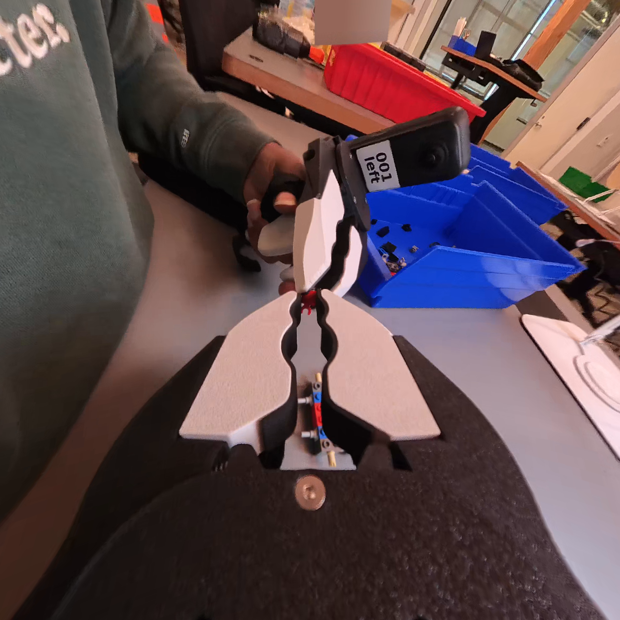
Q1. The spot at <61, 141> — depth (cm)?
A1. Close to 12.5cm.

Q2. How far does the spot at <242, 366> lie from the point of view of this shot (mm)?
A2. I'd estimate 83mm.

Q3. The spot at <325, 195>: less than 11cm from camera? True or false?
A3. False.

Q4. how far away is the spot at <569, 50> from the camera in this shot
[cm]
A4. The spot at <569, 50> sits about 393.8cm away.

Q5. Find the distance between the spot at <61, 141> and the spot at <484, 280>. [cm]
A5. Approximately 36.6cm.

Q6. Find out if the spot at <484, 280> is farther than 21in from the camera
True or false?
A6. False.

